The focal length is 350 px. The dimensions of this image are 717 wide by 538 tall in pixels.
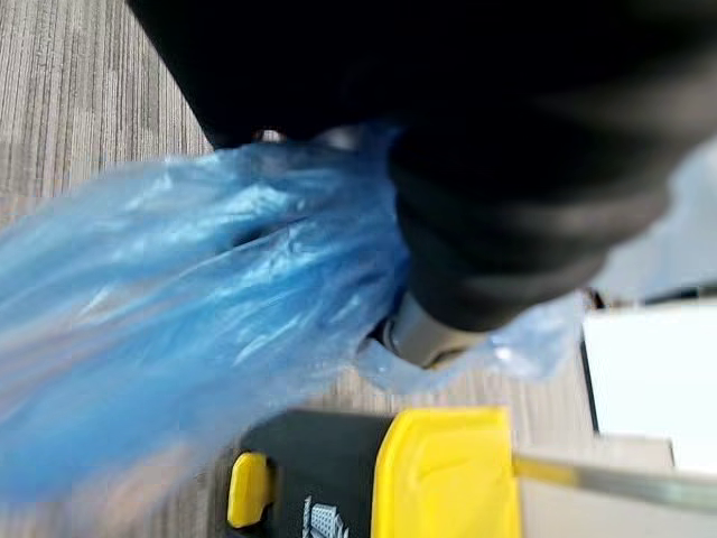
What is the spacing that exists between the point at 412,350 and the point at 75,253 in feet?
0.300

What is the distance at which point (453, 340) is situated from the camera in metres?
0.087

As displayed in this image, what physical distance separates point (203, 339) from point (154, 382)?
0.019 m

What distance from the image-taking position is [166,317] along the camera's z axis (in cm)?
9.2

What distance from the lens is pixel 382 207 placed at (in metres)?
0.093

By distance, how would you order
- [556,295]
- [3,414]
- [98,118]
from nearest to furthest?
[556,295] < [3,414] < [98,118]

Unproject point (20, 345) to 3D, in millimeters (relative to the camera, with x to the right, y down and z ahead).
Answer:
(-88, 14, 89)

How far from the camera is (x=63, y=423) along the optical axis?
0.093 m

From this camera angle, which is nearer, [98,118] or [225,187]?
[225,187]

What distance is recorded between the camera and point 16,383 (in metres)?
0.089

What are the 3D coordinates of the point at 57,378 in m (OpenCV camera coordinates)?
(-0.080, 0.023, 0.091)

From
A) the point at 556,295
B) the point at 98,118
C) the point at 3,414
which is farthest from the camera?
the point at 98,118

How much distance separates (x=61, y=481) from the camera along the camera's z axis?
9.6 cm

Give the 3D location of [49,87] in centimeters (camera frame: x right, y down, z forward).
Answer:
(-51.5, -32.8, 56.3)

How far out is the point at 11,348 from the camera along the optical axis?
8.9 centimetres

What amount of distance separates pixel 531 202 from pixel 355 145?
5.2cm

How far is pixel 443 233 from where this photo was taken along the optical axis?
6.1cm

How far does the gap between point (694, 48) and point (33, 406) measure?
14.5 centimetres

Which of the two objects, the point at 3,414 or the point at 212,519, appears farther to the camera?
the point at 212,519

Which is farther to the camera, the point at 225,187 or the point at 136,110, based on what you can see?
the point at 136,110

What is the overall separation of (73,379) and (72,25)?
2.675ft

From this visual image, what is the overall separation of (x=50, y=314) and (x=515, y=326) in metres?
0.130

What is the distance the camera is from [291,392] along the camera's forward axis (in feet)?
0.353
